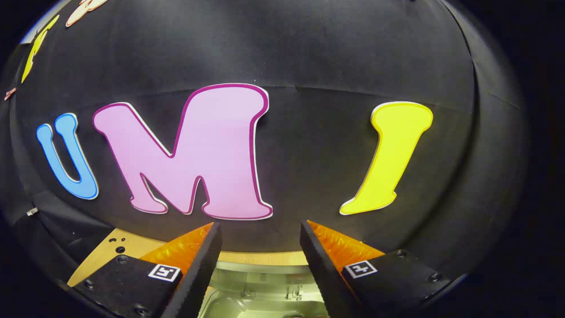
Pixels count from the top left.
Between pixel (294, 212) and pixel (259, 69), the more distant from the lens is pixel (294, 212).
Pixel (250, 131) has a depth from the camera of 261 mm.
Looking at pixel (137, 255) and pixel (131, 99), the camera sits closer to pixel (131, 99).
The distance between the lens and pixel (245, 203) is 338 mm.
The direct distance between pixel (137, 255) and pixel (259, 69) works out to 817 mm.
